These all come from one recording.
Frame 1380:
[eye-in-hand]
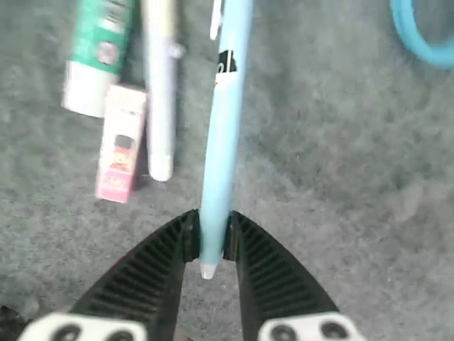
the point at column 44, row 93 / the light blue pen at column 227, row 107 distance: 10.4 cm
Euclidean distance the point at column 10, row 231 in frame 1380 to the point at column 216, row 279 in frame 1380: 12.5 cm
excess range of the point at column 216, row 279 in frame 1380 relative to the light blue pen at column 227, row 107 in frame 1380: 8.1 cm
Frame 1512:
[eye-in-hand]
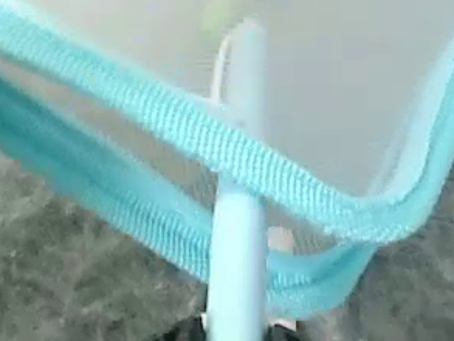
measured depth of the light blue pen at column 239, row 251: 13.8 cm
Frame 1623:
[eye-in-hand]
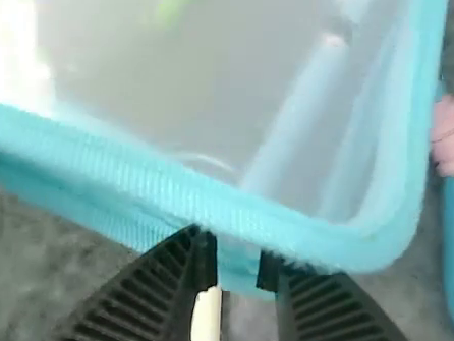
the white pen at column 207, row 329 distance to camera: 19.2 cm
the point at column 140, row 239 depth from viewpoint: 15.0 cm
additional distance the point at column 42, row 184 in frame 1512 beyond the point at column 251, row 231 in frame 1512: 10.2 cm
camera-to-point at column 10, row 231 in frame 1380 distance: 18.7 cm
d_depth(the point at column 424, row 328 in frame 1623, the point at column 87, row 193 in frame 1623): 5.7 cm
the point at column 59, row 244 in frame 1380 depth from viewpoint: 19.0 cm
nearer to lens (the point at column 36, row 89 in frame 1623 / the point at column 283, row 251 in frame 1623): the point at column 283, row 251 in frame 1623
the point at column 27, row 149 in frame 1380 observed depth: 17.1 cm
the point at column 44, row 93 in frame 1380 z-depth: 16.2 cm
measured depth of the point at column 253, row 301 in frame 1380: 8.7 cm
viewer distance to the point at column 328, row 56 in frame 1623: 20.5 cm
